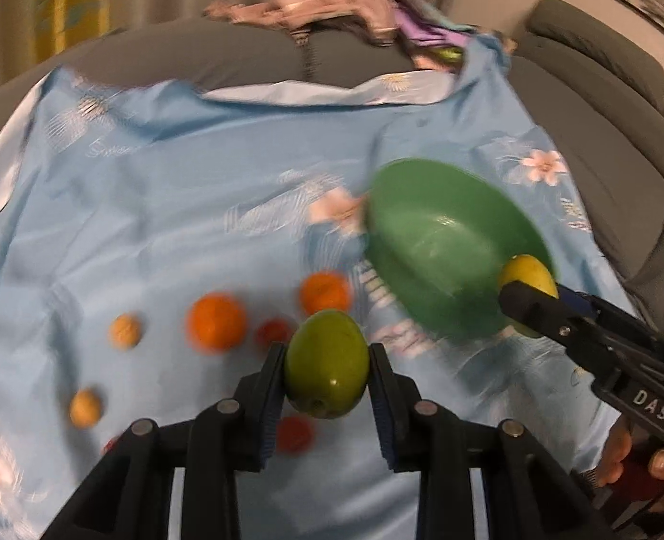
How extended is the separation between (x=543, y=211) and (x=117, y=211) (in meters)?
0.71

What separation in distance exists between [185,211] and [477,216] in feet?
1.12

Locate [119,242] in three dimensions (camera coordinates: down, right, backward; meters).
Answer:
(-0.027, -0.194, -0.215)

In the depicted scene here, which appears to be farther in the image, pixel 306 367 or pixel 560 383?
pixel 560 383

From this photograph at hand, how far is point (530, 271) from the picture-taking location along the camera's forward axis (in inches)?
4.92

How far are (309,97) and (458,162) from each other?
0.32m

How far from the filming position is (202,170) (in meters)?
0.34

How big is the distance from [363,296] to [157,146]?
40.1 cm

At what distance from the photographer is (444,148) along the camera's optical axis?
547 millimetres

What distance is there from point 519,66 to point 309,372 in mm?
989

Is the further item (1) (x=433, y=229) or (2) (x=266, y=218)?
(1) (x=433, y=229)

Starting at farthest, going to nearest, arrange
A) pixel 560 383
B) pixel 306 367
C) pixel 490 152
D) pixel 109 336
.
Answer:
pixel 490 152
pixel 560 383
pixel 109 336
pixel 306 367

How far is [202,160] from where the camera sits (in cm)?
36.0

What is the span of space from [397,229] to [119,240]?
28.6cm

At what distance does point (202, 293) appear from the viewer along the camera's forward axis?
0.24 m

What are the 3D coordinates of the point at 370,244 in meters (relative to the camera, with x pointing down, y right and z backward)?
(-0.022, 0.033, -0.248)

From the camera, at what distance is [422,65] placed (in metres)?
0.56

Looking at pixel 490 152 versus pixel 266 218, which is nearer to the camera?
pixel 266 218

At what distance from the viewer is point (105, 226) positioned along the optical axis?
0.749 feet

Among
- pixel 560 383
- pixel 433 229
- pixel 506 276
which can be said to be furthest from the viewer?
pixel 433 229

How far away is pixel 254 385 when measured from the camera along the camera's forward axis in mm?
87

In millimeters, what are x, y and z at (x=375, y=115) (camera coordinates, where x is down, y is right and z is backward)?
(-313, 88, -531)

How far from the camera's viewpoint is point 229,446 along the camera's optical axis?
6.3 cm
